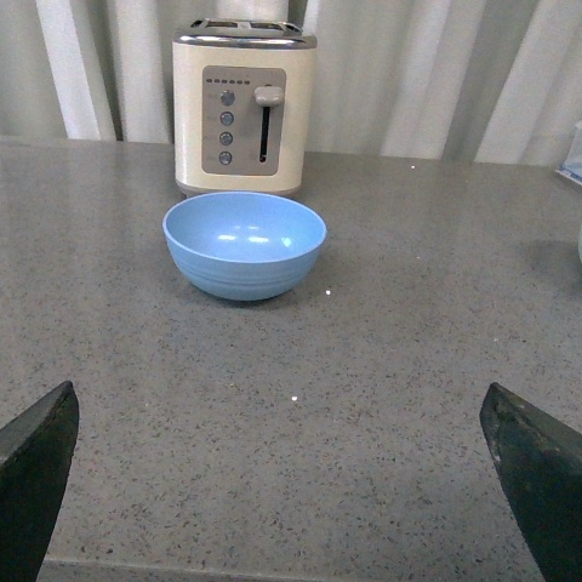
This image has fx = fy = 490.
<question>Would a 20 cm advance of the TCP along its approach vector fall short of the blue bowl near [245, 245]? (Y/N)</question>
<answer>Y</answer>
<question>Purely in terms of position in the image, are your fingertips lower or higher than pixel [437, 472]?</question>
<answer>higher</answer>
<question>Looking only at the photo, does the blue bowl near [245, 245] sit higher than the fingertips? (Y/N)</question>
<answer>Y</answer>
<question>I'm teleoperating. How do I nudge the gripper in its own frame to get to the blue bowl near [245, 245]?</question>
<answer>right 0.6 cm, then down 11.4 cm, then forward 33.9 cm</answer>
